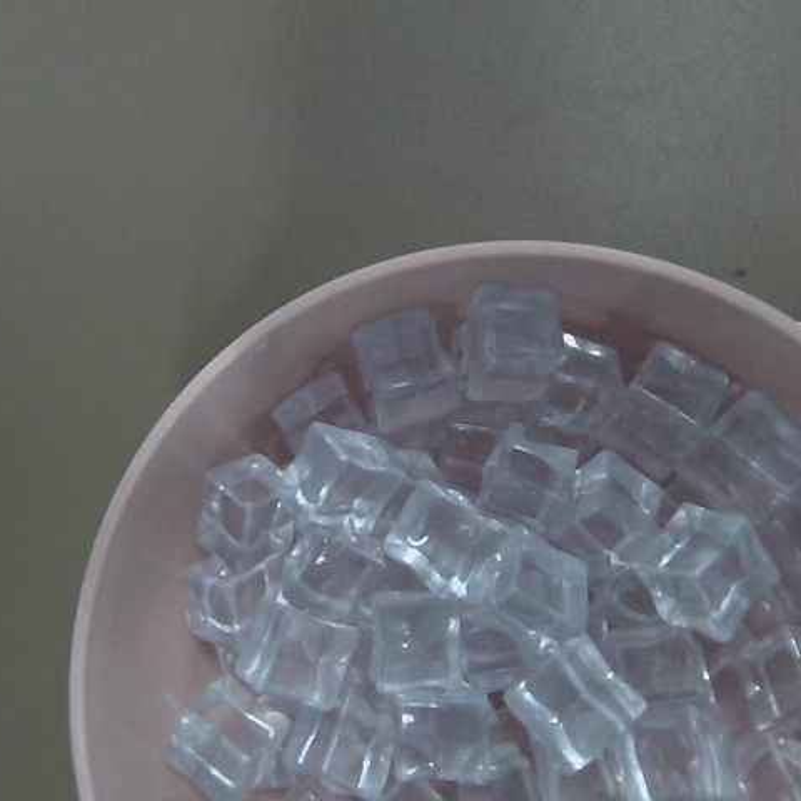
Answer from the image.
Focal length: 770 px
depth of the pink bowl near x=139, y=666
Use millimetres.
199
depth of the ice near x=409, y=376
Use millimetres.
201
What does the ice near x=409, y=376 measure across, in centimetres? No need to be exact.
2
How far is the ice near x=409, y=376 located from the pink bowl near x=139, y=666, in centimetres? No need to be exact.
10
